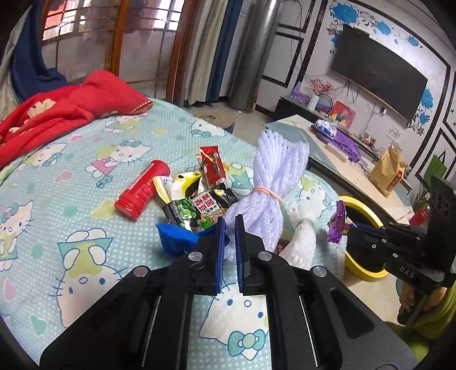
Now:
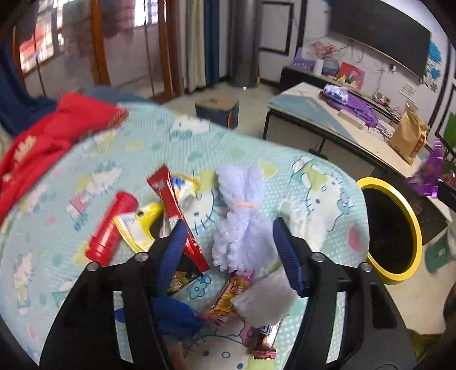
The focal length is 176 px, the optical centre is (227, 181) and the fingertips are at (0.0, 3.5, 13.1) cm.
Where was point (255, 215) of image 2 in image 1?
[274, 200]
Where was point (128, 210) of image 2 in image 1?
[164, 175]
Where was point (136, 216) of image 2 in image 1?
[176, 178]
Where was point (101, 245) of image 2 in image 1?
[135, 196]
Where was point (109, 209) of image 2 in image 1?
[145, 170]
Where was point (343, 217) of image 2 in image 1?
[327, 212]
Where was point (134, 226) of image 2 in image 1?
[173, 185]
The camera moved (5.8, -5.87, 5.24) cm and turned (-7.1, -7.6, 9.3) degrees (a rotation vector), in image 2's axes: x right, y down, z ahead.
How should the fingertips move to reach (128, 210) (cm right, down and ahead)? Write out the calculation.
Match in image 1: (164, 175)
Lens distortion: too large to triangulate
Depth by eye ≈ 17.9 cm
Right of the camera ≈ -11.4 cm
Down from the camera ≈ 3.4 cm
Offset = (right, down, depth) - fingertips = (-11.4, 3.4, 17.9) - (0.0, 3.5, 13.1) = (-11.4, -0.1, 4.8) cm
If I closed now, would that point be between the fingertips? no
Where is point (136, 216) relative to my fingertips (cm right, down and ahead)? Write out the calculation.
Match in image 1: (176, 178)
Lens distortion: too large to triangulate
Depth by eye ≈ 16.1 cm
Right of the camera ≈ -9.4 cm
Down from the camera ≈ 3.6 cm
Offset = (right, down, depth) - fingertips = (-9.4, 3.6, 16.1) - (0.0, 3.5, 13.1) = (-9.4, 0.1, 3.0) cm
If I closed now, would that point be between the fingertips? no
